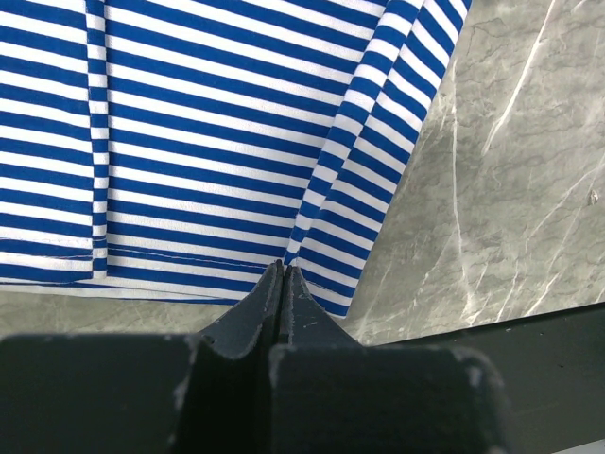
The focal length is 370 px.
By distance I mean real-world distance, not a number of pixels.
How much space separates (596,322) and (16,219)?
1.091 feet

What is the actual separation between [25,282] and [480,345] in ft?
0.799

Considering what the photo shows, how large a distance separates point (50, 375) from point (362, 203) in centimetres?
15.3

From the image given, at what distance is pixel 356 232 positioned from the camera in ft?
0.585

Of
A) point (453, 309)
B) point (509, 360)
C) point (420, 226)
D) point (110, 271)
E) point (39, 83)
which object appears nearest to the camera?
point (39, 83)

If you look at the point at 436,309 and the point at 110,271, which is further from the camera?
the point at 436,309

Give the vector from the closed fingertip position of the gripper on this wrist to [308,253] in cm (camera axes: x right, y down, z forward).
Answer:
(0.9, -0.6, 2.7)

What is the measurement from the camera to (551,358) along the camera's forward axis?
0.243 metres

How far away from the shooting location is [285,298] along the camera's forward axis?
10.8 centimetres

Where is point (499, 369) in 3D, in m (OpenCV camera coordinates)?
(0.127, 0.090, 0.235)

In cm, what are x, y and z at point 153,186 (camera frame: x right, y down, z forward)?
(-6.2, -1.8, 15.4)

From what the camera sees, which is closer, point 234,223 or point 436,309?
point 234,223

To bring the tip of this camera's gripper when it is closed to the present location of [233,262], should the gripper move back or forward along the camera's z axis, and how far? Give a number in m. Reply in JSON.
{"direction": "forward", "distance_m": 0.022}

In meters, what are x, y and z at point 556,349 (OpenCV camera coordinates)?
(0.169, 0.079, 0.242)

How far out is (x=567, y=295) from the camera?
23.1 centimetres

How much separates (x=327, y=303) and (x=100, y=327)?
0.109m

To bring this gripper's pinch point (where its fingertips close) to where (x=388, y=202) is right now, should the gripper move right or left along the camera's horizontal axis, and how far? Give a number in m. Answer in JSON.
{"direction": "right", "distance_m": 0.048}

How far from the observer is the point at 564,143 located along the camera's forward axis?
0.645ft

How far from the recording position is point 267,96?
0.153 metres

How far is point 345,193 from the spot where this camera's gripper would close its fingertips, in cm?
4.8

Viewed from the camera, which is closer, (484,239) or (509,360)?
(484,239)

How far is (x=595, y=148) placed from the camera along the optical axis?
202mm

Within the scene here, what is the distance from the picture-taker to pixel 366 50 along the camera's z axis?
0.153 metres

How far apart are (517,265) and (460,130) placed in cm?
9.1

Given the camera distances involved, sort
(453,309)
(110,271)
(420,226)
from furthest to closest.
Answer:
(453,309) > (420,226) > (110,271)

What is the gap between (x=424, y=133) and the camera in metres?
0.178

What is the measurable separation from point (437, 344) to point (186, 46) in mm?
202
